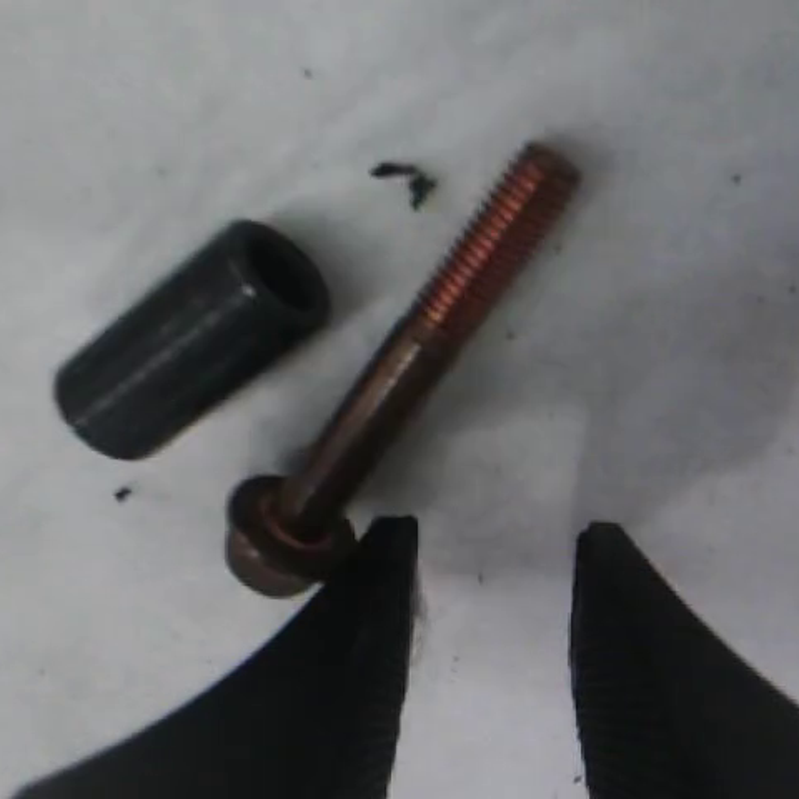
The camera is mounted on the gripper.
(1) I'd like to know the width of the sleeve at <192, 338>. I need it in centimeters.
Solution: Around 1.6 centimeters.
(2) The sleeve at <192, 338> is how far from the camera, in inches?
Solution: Around 4.0 inches.
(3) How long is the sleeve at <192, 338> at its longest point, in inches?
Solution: Around 1.5 inches.
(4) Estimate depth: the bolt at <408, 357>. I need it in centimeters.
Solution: Around 11.0 centimeters.
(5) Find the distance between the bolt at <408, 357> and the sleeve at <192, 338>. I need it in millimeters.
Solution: Around 28 millimeters.
